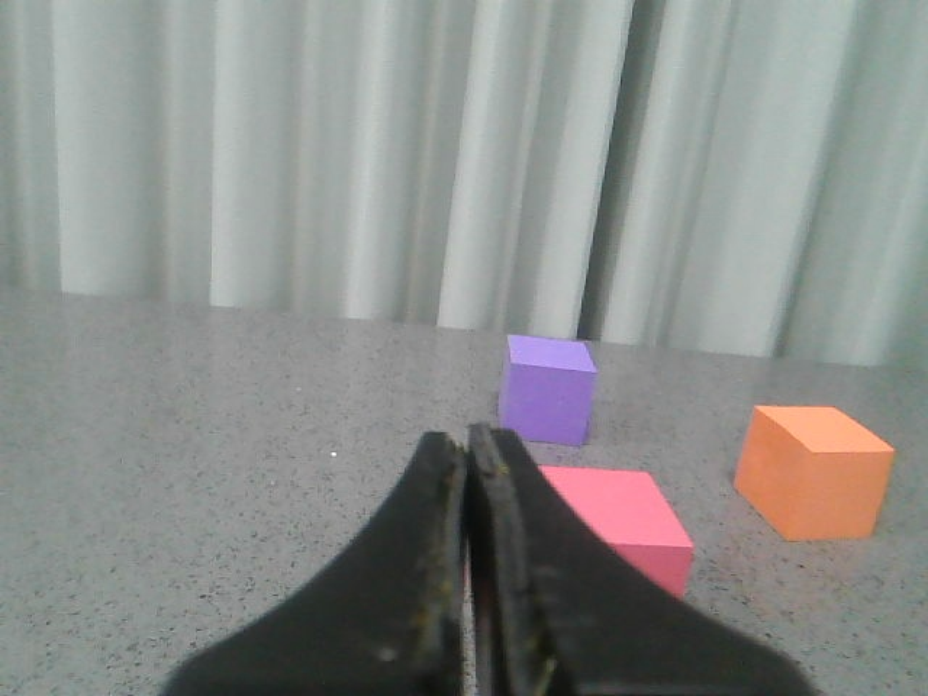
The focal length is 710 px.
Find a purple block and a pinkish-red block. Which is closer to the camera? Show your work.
Purple block: at (550, 386), depth ~ 49.9 cm
Pinkish-red block: at (624, 514), depth ~ 32.6 cm
Comparison: 32.6 < 49.9
Closer: pinkish-red block
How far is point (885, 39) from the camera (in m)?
0.697
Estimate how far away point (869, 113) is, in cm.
71.7
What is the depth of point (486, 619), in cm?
9.3
